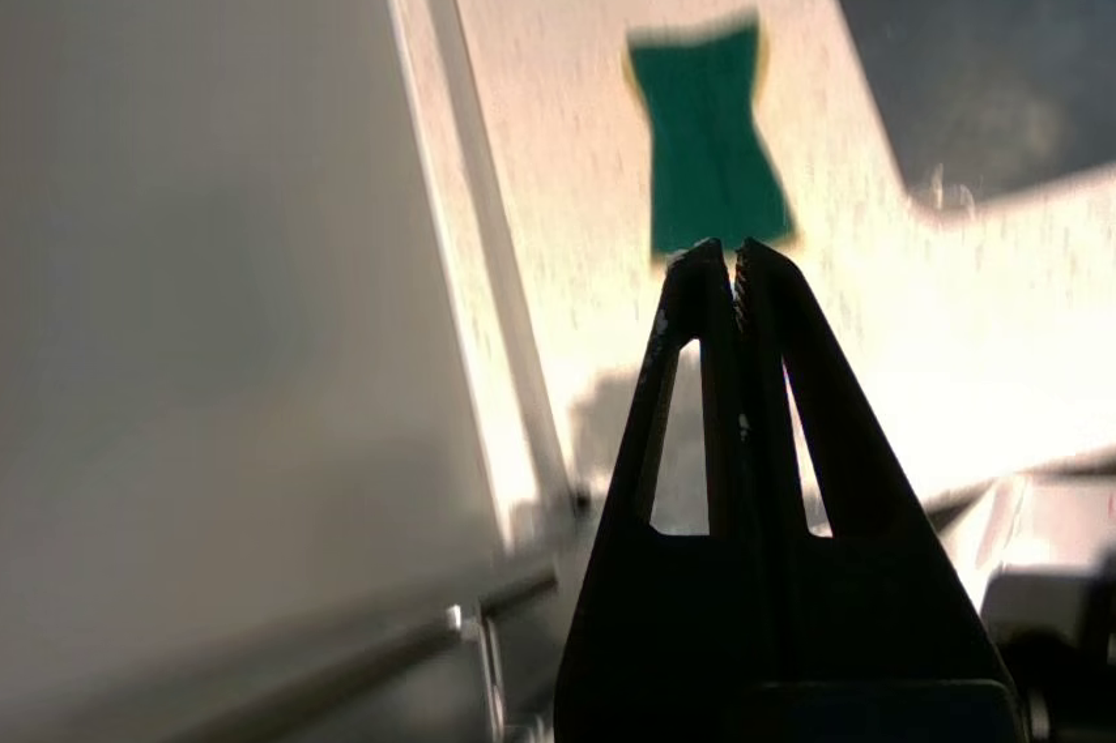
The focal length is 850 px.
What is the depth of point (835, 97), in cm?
34.7
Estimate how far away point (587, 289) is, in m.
0.341
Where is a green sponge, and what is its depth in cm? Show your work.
Pixel: (718, 199)
Endpoints: (692, 42), (722, 242)
Size in pixels = sqrt((722 - 692)^2 + (242 - 42)^2) = 202 px
Actual size ≈ 8.2 cm
Depth = focal length * actual size / size in pixels = 850 * 8.2 / 202 = 34.5 cm
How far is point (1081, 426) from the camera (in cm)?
30.6
